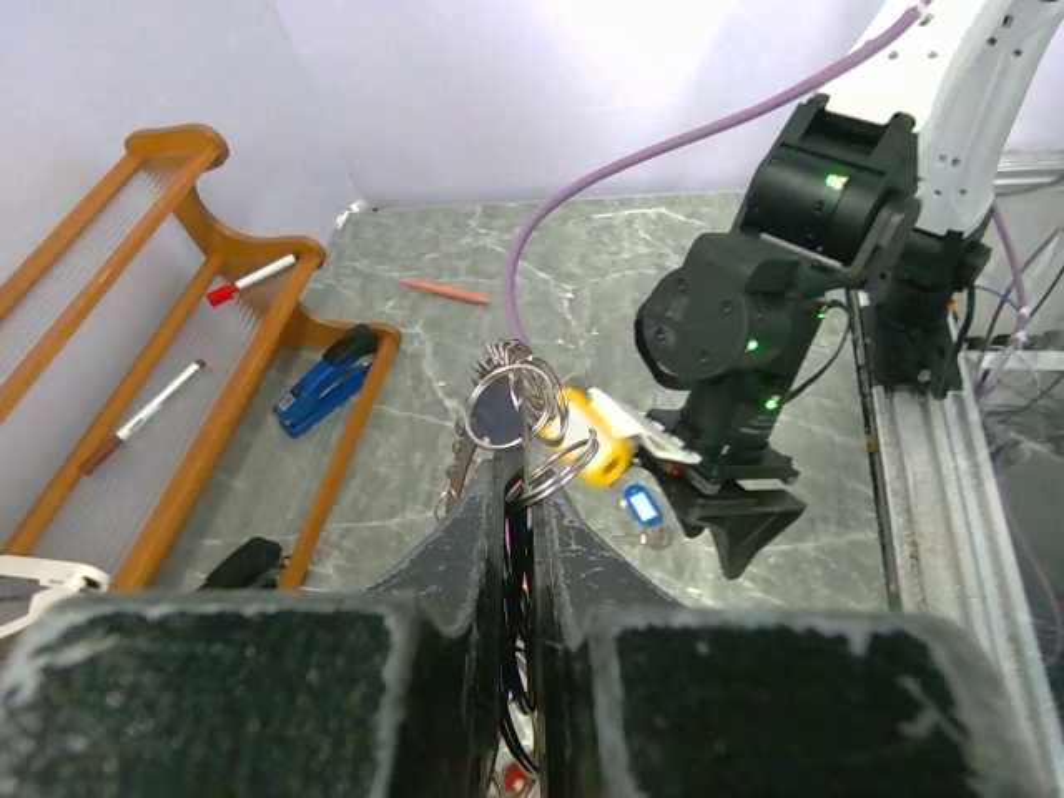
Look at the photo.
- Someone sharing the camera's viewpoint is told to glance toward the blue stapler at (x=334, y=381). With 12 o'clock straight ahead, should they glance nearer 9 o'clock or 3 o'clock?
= 9 o'clock
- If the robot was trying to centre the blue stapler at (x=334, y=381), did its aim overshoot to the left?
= no
